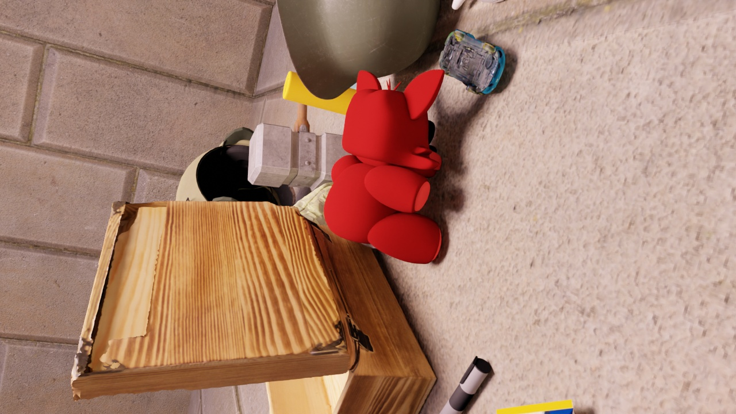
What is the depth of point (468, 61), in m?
0.515
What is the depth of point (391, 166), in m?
0.518
